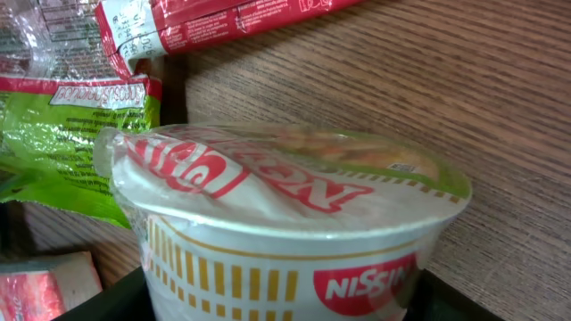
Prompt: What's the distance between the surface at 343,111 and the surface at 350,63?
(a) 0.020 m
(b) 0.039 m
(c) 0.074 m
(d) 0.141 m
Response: (a)

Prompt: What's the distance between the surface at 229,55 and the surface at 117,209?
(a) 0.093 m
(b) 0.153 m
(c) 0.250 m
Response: (a)

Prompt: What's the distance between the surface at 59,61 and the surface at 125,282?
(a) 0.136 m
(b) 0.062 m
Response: (a)

